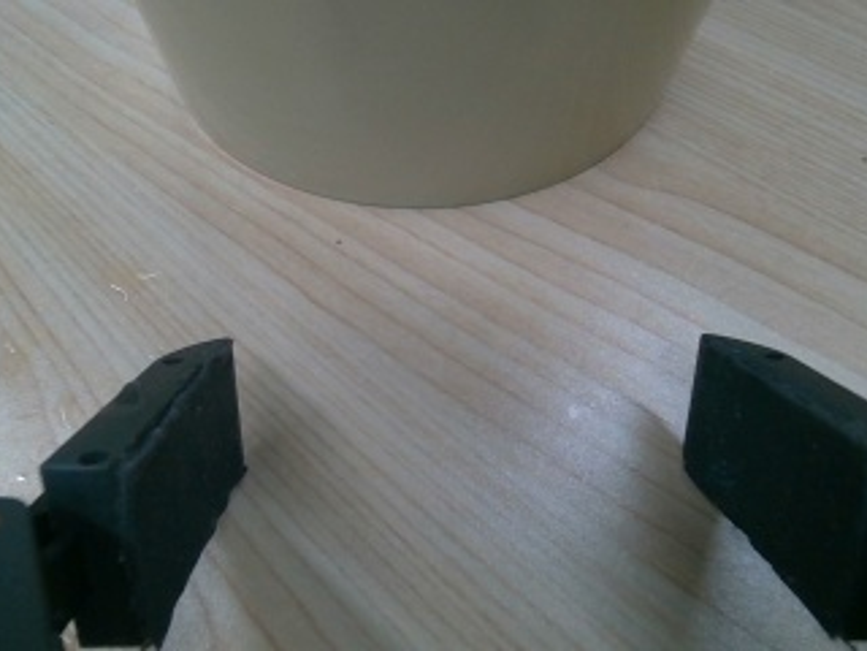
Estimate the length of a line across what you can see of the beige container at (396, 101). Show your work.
Physical size ≈ 10.4 cm
Opposite edges: (188, 103), (654, 103)
Size in pixels = 654 - 188 = 466 px
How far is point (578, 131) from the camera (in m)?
0.121
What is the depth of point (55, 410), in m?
0.107
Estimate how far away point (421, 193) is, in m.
0.125
